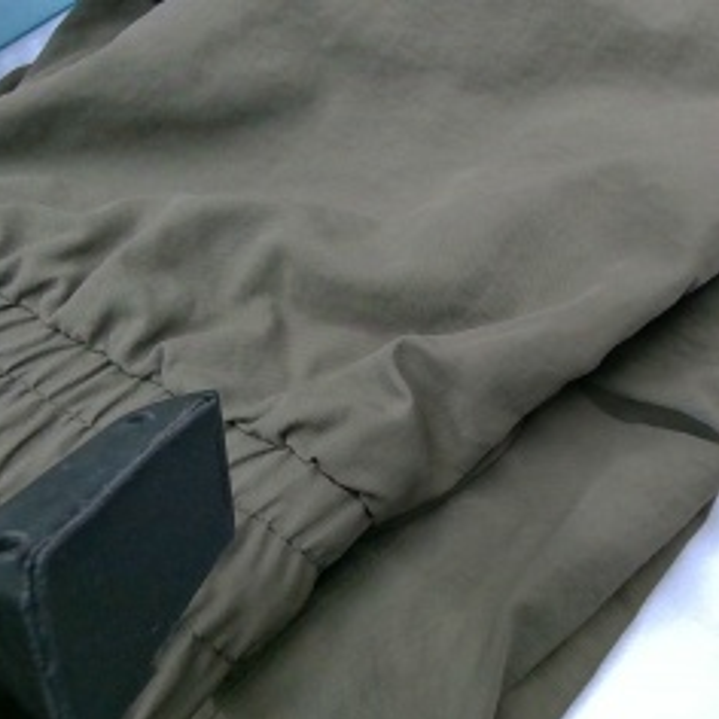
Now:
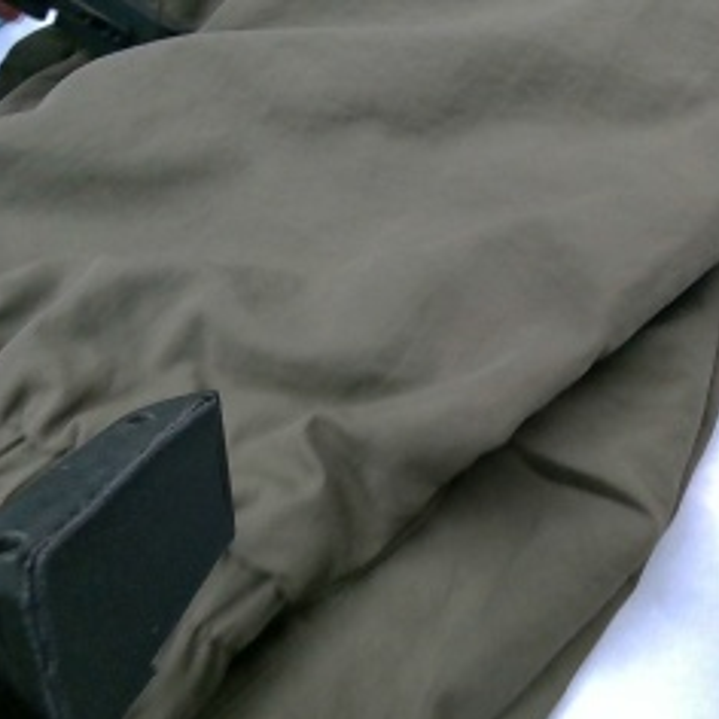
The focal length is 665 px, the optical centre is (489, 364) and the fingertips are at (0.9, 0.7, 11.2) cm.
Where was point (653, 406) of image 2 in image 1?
out of view
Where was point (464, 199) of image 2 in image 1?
[542, 149]
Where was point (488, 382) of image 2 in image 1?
[577, 311]
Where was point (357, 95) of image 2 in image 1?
[434, 47]
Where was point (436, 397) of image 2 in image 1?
[523, 326]
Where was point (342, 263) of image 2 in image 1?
[422, 208]
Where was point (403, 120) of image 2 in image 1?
[479, 76]
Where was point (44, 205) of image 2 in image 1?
[116, 151]
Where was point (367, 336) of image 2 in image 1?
[448, 270]
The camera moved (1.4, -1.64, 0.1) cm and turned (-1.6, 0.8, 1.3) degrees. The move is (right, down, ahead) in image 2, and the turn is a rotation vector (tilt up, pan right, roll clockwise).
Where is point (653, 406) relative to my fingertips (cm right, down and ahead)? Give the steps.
Match in image 1: out of view, so can't triangulate
Depth by eye ≈ 11.0 cm
Right of the camera = (x - centre x) * depth / focal length = (653 - 489) * 11.0 / 665 = 2.7 cm
Down from the camera = (y - centre y) * depth / focal length = (406 - 364) * 11.0 / 665 = 0.7 cm
From the fingertips = (right, down, depth) - fingertips = (2.7, 0.7, 11.0) - (0.9, 0.7, 11.2) = (1.8, 0.0, -0.2) cm
Between the fingers? yes
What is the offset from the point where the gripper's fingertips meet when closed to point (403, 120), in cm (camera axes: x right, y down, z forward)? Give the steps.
Match in image 1: (479, 76)
Lens distortion: small
Corrected for the turn = (479, 76) rotated by (1.6, -0.8, -1.3) degrees = (463, 54)
Parallax in y = 54 - 120 = -66 px
Pixels from centre = 54 - 364 = -310 px
Depth = (focal length * move down - pixels from centre * move ahead) / parallax = (665 * (-1.64) - (-310) * 0.1) / (-66) = (-1090.6 - (-31)) / (-66) = -1059.6 / (-66) = 16.1 cm
Right of the camera = (x - centre x) * depth / focal length = (403 - 489) * 16.1 / 665 = -2.1 cm
Down from the camera = (y - centre y) * depth / focal length = (120 - 364) * 16.1 / 665 = -5.9 cm
From the fingertips = (right, down, depth) - fingertips = (-2.1, -5.9, 16.1) - (0.9, 0.7, 11.2) = (-3.0, -6.6, 4.9) cm
Between the fingers? no
